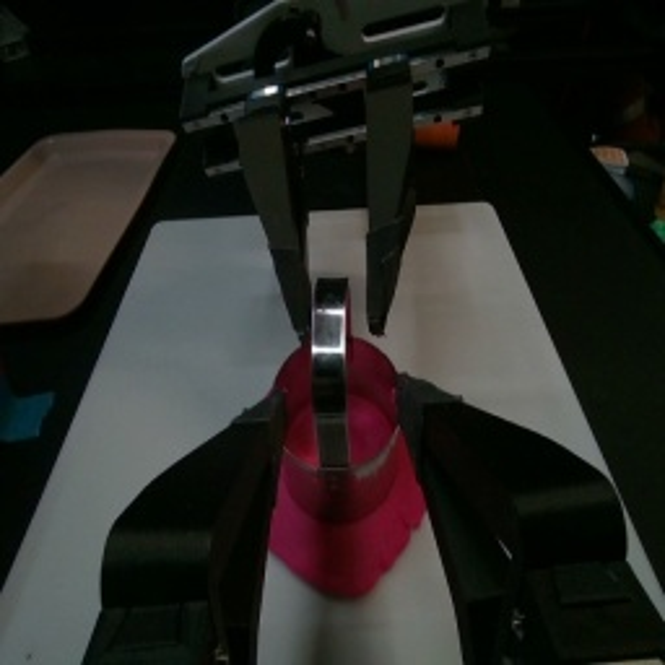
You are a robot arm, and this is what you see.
(1) What distance separates point x=619, y=328 from the camera? Use centimetres. Tell me briefly.
Solution: Maybe 23.2 centimetres.
(2) What distance separates point x=484, y=481 from the camera? Use centimetres. Tell me briefly.
Solution: Maybe 8.4 centimetres.
(3) What distance separates point x=448, y=227 from the camera? Use centimetres. Tell me briefly.
Solution: Maybe 29.4 centimetres.
(4) What distance separates point x=253, y=92 from the camera? Use centimetres. Tell me briefly.
Solution: Maybe 17.4 centimetres.
(5) What distance separates point x=240, y=383 from the camera? Use centimetres. Tell me briefly.
Solution: Maybe 22.1 centimetres.
(6) What distance separates point x=19, y=144 from the camera? Use centimetres. Tell me briefly.
Solution: Maybe 41.5 centimetres.
(7) Could you estimate how far point x=655, y=406 is from the camera? Use centimetres. Tell me briefly.
Solution: 20.1 centimetres from the camera.
